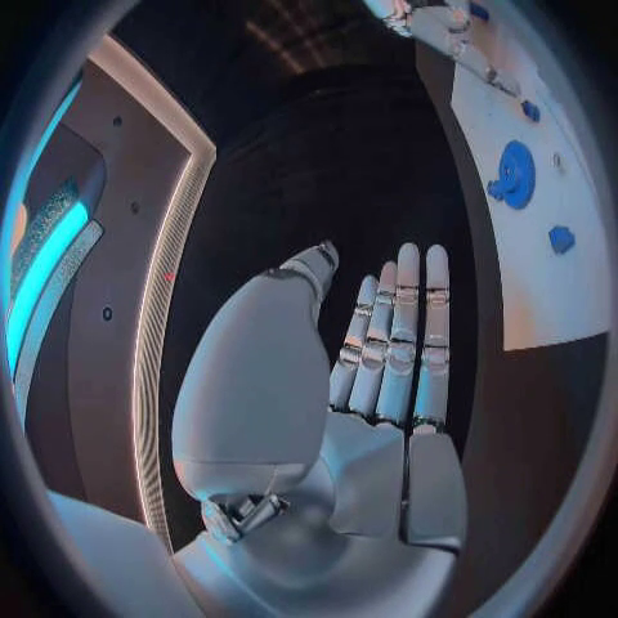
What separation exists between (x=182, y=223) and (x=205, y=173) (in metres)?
0.488

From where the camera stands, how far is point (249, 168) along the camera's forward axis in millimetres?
955

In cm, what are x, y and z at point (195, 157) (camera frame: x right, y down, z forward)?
(-110.8, -115.2, 120.8)

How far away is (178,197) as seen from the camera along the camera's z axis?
1113mm

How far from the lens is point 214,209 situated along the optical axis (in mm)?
1030

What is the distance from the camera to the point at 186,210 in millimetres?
1159

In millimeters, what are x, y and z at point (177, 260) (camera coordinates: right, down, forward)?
(-1043, -298, 1104)

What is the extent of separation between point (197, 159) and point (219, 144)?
11.59 inches

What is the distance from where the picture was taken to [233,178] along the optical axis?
3.334 feet

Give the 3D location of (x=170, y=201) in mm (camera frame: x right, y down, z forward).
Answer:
(-1165, -711, 1064)

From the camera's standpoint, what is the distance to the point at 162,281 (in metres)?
1.022

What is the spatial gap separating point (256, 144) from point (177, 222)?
2.632 ft

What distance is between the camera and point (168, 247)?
3.461ft

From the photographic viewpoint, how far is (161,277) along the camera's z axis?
3.335ft

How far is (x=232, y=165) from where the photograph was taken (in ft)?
3.557
